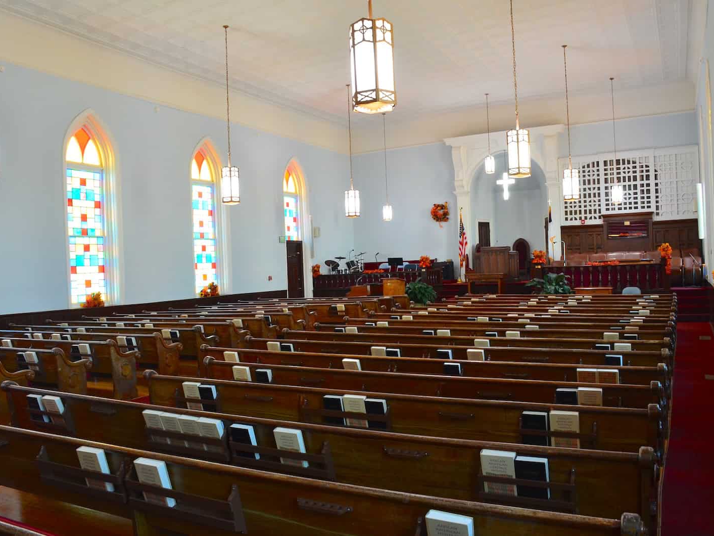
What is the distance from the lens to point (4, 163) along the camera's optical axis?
8.83 m

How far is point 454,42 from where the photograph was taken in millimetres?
11446

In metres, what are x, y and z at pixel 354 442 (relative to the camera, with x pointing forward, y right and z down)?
(2.32, -0.01, 0.69)

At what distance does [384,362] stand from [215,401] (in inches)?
48.9

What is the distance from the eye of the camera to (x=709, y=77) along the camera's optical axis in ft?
29.7

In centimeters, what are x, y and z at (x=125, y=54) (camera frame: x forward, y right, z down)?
(1099, -438, -404)

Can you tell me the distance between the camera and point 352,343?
480 cm

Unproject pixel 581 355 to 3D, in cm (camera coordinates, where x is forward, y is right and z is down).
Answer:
(404, 154, 60)

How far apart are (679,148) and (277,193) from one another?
1003 cm

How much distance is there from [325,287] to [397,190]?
3947 millimetres

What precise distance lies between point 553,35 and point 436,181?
20.9 feet

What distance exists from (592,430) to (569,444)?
12cm

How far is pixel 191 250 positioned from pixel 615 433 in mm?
10805

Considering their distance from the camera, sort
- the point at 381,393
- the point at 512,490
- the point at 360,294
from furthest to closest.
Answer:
the point at 360,294, the point at 381,393, the point at 512,490

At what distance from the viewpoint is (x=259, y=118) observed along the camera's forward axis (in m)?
14.4

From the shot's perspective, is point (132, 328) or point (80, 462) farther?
point (132, 328)

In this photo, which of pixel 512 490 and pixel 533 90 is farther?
pixel 533 90

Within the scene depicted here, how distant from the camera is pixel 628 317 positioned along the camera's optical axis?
603 centimetres

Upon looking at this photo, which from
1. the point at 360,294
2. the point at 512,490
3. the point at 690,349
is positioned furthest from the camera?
the point at 360,294

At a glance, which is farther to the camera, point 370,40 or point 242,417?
point 370,40

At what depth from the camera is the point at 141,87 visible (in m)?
11.3

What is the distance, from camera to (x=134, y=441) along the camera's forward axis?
2854 millimetres

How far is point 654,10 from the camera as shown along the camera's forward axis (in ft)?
33.8
